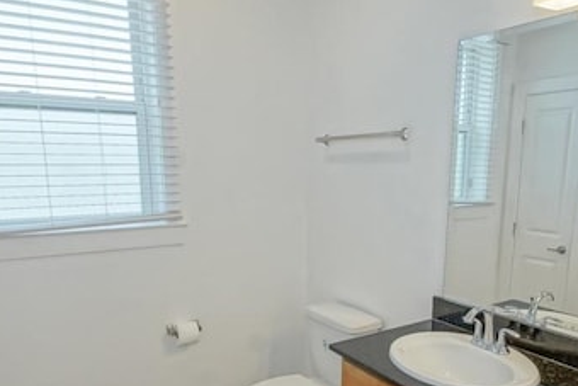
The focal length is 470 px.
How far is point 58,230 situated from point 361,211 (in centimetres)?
138

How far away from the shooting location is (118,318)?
2.26 m

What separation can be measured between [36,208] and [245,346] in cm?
126

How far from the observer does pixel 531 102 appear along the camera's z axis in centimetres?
162

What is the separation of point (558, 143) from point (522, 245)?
0.37 m

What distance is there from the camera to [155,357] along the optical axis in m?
2.36

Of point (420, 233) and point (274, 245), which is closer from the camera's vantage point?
point (420, 233)

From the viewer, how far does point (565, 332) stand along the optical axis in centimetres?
145

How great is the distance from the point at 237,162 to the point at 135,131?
52 centimetres

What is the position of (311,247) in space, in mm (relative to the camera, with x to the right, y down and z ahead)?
(143, 329, 2720)

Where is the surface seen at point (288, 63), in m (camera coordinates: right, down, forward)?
(0.01, -0.69, 2.63)

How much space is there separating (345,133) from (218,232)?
84cm

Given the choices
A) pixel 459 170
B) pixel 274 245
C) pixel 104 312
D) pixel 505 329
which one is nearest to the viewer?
pixel 505 329

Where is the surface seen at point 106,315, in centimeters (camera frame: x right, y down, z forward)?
(-85, 59, 223)

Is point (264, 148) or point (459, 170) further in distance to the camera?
point (264, 148)

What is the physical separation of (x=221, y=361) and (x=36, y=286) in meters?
1.00

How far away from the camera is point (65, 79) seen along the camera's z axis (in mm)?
2120

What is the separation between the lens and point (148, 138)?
2.31 m

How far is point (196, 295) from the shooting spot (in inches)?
96.5

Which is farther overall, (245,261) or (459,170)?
(245,261)

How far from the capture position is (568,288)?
58.6 inches

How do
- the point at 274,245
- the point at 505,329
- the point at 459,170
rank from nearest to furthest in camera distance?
the point at 505,329 < the point at 459,170 < the point at 274,245

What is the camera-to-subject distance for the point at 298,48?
2.66m
